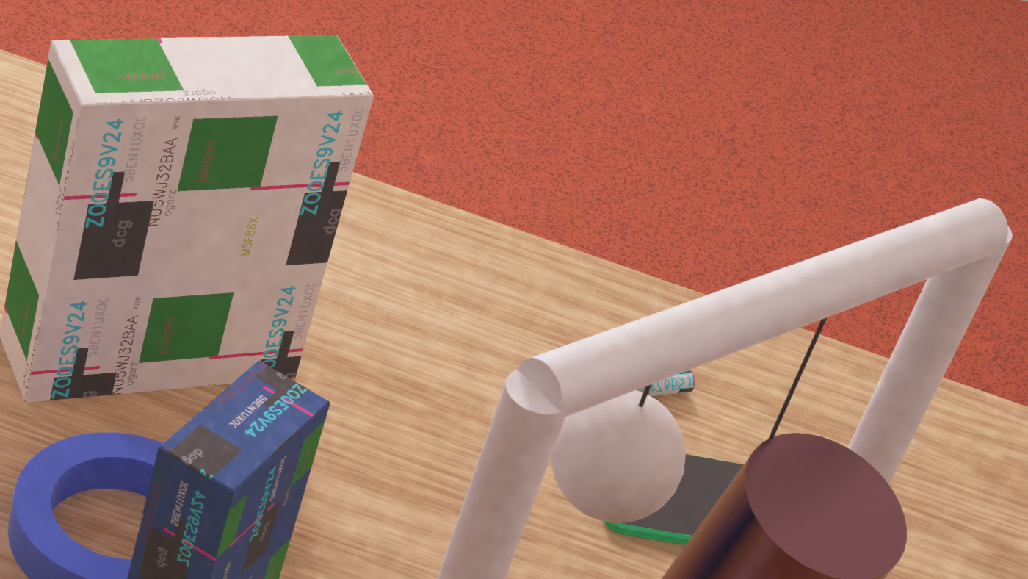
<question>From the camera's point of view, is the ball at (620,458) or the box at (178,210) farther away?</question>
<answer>The box.</answer>
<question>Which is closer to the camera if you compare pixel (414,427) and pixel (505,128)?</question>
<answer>Pixel (414,427).</answer>
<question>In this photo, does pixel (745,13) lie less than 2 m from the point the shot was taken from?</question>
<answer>Nope.</answer>
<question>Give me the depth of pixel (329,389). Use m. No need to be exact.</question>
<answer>1.4 m.</answer>
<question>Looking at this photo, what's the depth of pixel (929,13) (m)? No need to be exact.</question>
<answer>3.8 m.</answer>
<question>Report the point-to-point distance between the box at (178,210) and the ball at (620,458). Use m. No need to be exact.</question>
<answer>0.4 m.</answer>
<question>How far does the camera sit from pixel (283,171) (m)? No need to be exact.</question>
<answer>1.3 m.</answer>
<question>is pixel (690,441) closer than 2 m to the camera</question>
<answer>Yep.</answer>
